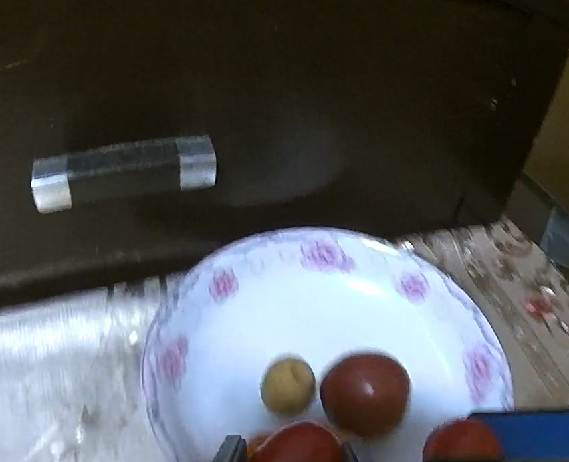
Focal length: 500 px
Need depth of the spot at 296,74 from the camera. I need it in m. 0.24 metres.
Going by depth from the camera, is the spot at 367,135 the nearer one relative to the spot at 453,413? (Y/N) N.
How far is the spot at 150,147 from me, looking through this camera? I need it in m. 0.24 metres.
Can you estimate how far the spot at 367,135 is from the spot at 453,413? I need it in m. 0.16 metres.
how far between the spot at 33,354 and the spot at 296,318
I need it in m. 0.15 metres.
